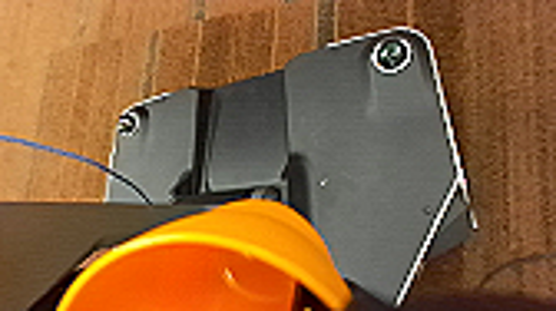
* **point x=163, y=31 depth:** 106 centimeters
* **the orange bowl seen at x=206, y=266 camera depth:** 14 centimeters
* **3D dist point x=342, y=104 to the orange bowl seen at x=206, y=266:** 37 centimeters
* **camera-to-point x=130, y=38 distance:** 112 centimeters
